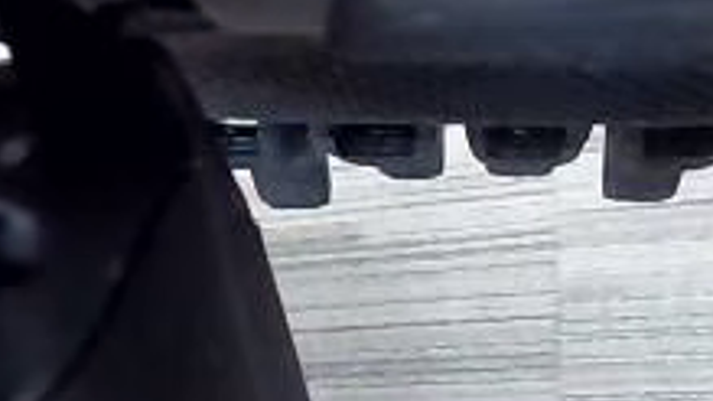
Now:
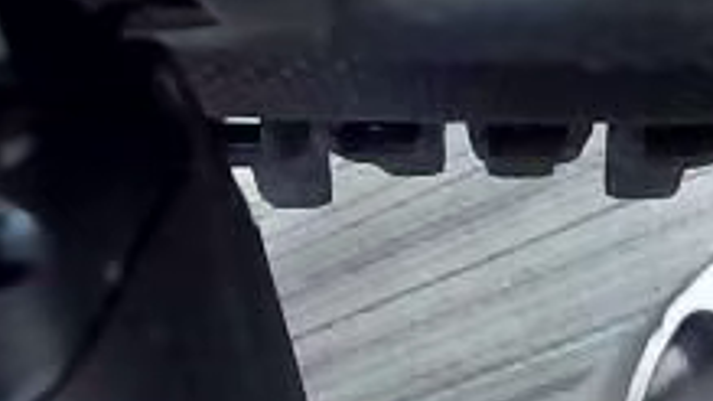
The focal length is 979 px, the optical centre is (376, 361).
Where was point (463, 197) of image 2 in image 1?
hidden
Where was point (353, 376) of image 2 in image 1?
out of view
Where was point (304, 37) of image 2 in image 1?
on the gripper
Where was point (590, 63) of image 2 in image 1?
on the gripper
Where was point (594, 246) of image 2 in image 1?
out of view
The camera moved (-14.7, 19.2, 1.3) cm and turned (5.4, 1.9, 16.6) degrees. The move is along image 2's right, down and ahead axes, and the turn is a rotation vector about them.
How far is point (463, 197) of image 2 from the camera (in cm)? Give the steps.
Match in image 1: hidden, so can't triangulate
Depth by eye ≈ 66.3 cm
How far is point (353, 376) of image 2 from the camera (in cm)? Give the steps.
Match in image 1: out of view, so can't triangulate
Depth by eye ≈ 67.4 cm
